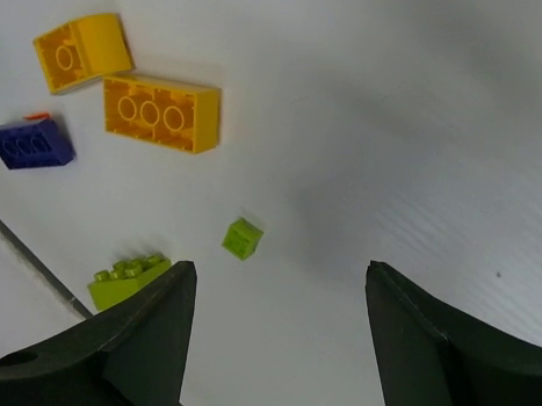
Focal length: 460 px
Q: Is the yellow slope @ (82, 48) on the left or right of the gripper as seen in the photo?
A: left
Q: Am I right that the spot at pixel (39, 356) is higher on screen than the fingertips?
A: no
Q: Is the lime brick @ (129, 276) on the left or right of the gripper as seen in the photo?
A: left
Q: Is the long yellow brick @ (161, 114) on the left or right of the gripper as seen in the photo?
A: left
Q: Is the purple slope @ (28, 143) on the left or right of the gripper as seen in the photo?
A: left
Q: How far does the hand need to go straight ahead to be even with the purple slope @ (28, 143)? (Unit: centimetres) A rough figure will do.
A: 15
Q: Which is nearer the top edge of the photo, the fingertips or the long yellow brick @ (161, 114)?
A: the long yellow brick @ (161, 114)
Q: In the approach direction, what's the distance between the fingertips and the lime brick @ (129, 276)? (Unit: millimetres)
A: 71
